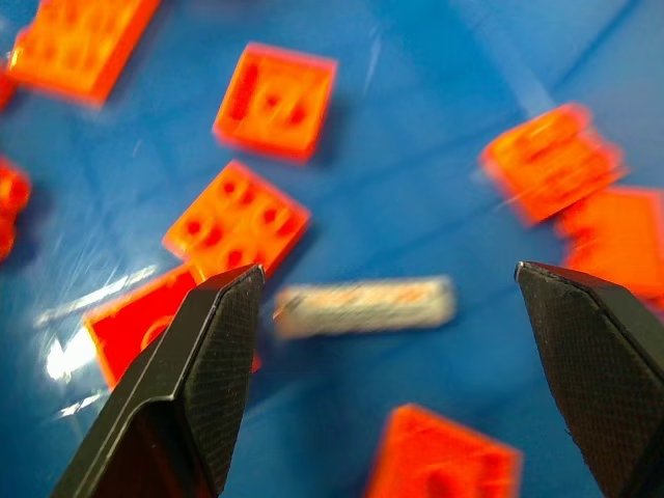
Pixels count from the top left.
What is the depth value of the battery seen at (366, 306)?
approx. 122 millimeters
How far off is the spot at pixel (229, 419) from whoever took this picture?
approx. 74 millimeters
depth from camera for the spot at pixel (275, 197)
approx. 133 millimeters
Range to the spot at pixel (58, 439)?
approx. 112 millimeters
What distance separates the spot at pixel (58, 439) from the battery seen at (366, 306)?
approx. 94 millimeters
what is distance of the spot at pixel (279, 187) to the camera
approx. 139 millimeters
